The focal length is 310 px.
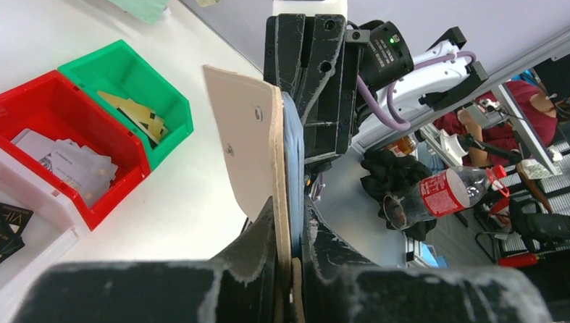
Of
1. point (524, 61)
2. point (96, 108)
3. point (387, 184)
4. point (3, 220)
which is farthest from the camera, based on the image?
point (387, 184)

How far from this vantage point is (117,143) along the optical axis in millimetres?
460

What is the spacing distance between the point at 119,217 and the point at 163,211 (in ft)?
0.216

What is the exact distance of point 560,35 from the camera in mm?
675

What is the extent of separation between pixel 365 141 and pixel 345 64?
779 mm

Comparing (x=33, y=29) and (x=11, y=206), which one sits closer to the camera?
(x=11, y=206)

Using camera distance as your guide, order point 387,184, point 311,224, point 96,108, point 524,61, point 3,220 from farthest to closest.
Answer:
point 387,184
point 524,61
point 96,108
point 3,220
point 311,224

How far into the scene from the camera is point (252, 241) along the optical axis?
0.292 feet

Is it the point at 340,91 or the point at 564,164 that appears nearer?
the point at 340,91

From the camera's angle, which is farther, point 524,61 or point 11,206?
point 524,61

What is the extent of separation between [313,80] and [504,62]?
77.2 cm

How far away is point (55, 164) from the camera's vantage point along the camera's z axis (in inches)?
16.88

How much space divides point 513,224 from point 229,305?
445.8cm

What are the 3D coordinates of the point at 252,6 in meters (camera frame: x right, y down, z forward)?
(-0.083, -0.396, 0.799)

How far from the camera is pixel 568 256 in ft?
10.999

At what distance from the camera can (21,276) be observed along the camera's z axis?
34.1cm

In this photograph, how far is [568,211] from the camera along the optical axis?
325.3 cm

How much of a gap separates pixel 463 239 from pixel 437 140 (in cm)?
241.9

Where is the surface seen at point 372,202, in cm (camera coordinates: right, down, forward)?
(25.8, 12.0, 91.3)

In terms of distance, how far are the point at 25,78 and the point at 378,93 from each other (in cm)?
50.4

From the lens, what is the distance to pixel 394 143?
98.8 cm

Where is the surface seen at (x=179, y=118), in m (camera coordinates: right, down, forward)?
(-0.187, -0.077, 0.565)

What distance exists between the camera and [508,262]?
3.684 meters
